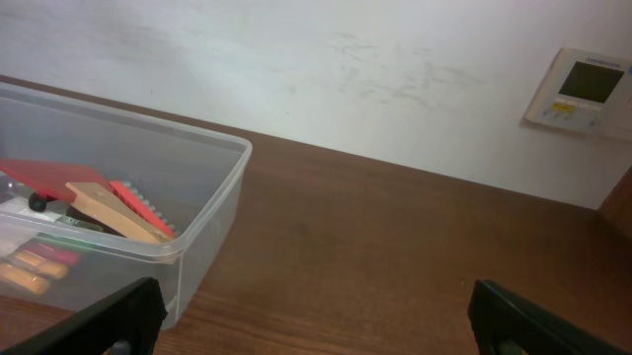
From the end effector fingertips to the container at pixel (x=181, y=161) it is 12.3 inches.
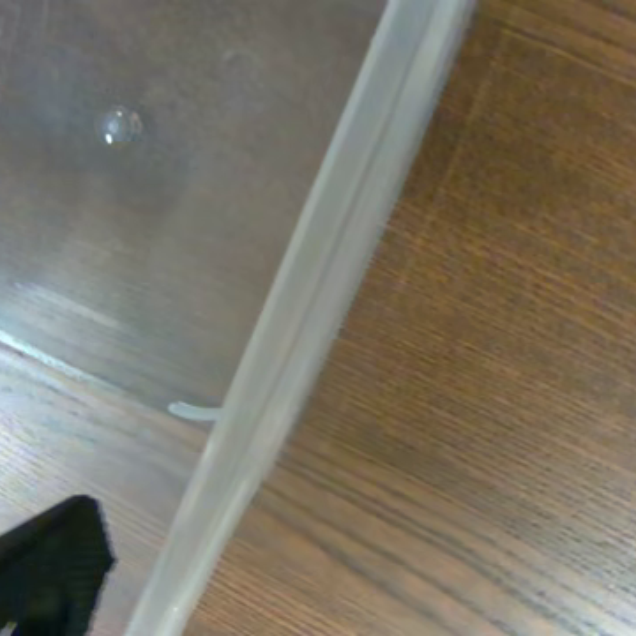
From the end effector fingertips to the container at pixel (x=112, y=166) it is 5.5 inches.
